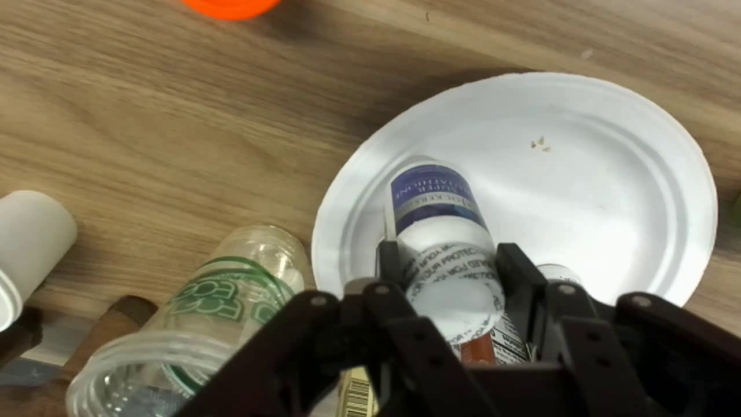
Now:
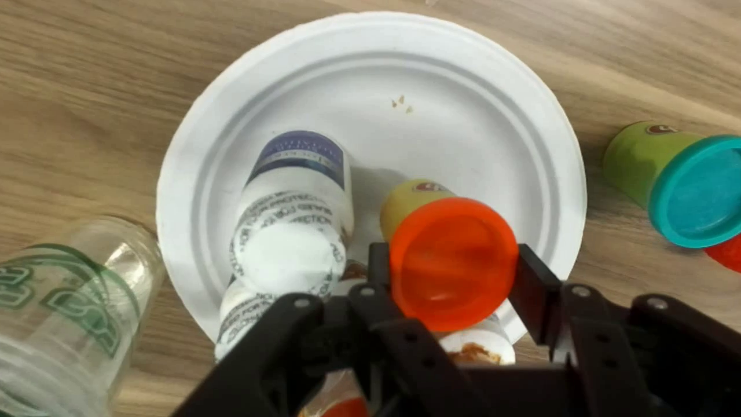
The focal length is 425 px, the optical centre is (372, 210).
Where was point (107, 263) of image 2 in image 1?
[279, 274]
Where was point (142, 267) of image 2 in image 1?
[297, 273]
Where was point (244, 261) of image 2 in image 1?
[417, 302]
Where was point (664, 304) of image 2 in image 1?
on the gripper
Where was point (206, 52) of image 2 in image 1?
[368, 95]
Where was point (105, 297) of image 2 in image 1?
hidden
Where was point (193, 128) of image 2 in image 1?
[356, 165]
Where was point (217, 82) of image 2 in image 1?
[383, 129]
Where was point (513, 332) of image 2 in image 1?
hidden
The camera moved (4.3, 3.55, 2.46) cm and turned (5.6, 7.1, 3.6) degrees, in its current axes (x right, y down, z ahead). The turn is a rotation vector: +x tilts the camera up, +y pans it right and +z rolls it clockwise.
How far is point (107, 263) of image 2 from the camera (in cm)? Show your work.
In image 1: (279, 274)
Lens distortion: small
With the camera's turn undone = (279, 274) rotated by (-5.6, -7.1, -3.6) degrees = (225, 328)
Shift in x = 225 − 107 = 118 px
Pixels from centre = 225 − 372 = -147 px
Depth = (focal length × move right − pixels from centre × move ahead) / shift = (425 × 4.3 − (-147) × 2.46) / 118 = (1827.5 − (-361.62)) / 118 = 2189.12 / 118 = 18.6 cm
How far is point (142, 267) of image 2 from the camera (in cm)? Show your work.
In image 1: (297, 273)
Lens distortion: small
With the camera's turn undone = (297, 273) rotated by (-5.6, -7.1, -3.6) degrees = (245, 325)
Shift in x = 245 − 142 = 103 px
Pixels from centre = 245 − 372 = -127 px
Depth = (focal length × move right − pixels from centre × move ahead) / shift = (425 × 4.3 − (-127) × 2.46) / 103 = (1827.5 − (-312.42)) / 103 = 2139.92 / 103 = 20.8 cm
